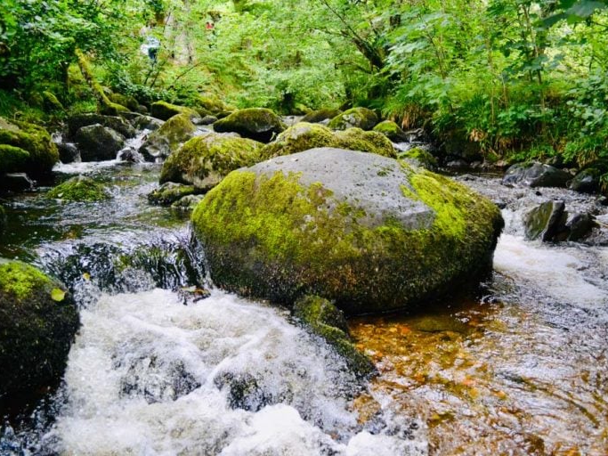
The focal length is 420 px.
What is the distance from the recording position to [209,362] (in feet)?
10.3

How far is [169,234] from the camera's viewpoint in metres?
5.05

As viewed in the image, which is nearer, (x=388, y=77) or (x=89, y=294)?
(x=89, y=294)

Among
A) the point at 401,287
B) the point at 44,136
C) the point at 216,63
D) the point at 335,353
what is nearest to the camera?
the point at 335,353

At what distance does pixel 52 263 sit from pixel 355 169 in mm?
3227

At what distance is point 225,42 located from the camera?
20556mm

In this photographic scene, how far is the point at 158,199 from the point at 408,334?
4748 mm

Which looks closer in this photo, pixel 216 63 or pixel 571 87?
pixel 571 87

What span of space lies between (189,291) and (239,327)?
92 centimetres

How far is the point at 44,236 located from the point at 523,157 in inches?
377

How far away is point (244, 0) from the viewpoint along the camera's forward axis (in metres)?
28.2

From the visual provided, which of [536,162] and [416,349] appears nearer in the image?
[416,349]

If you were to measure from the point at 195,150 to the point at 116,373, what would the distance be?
4.80 meters

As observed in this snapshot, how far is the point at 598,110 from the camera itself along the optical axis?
20.4ft

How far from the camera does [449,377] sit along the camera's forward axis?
2.95 metres

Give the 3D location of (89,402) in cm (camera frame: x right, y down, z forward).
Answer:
(-146, 118, 279)

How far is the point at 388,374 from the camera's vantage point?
303 cm

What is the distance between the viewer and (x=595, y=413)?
2.55m

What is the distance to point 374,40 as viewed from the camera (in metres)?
15.3

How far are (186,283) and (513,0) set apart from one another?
5644mm

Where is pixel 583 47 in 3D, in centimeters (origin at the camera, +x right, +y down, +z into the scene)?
(579, -374, 873)

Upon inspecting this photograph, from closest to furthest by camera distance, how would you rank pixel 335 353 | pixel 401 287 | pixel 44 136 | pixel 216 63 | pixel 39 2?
pixel 335 353 → pixel 401 287 → pixel 39 2 → pixel 44 136 → pixel 216 63

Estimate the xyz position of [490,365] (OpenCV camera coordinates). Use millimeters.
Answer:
(1361, 1002, 3057)
